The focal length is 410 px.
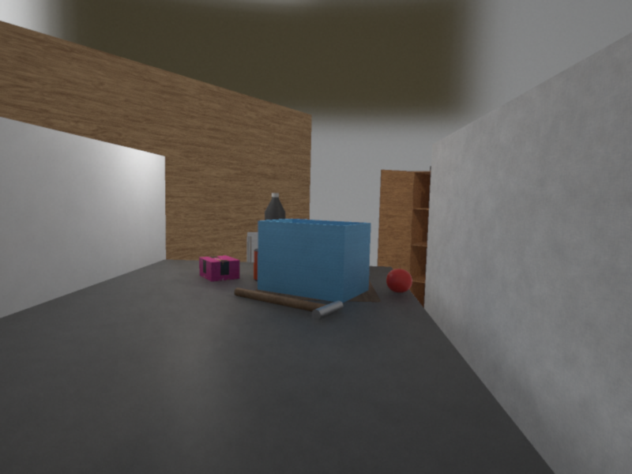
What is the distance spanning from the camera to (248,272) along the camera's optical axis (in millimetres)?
1595

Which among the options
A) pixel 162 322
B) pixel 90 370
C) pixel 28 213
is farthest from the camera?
pixel 28 213

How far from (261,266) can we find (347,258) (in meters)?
0.292

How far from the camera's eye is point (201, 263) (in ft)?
4.917

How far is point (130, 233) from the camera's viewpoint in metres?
1.558

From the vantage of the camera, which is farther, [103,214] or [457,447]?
[103,214]

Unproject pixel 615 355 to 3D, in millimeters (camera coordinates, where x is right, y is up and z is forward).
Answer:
(431, -170, 590)

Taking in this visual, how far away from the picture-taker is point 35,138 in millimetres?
1056

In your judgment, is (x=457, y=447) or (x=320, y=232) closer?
(x=457, y=447)

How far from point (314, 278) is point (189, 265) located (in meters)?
0.755

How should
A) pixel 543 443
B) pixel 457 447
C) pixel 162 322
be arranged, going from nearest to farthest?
pixel 457 447 → pixel 543 443 → pixel 162 322

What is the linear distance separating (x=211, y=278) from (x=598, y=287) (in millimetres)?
1119

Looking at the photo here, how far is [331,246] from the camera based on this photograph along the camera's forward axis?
1.170 m

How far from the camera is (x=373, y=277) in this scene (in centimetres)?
155.9

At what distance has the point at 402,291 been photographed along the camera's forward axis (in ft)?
4.249

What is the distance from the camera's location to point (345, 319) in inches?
39.86

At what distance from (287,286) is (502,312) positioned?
596mm

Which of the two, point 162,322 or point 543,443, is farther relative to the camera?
point 162,322

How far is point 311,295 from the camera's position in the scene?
1.213 meters

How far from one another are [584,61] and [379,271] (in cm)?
112.0

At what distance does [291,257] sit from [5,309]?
724 mm

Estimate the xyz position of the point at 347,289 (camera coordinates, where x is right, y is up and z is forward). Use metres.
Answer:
(0.090, -0.152, 1.187)

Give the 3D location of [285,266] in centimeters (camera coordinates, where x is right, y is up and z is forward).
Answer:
(-9.3, -9.0, 125.0)
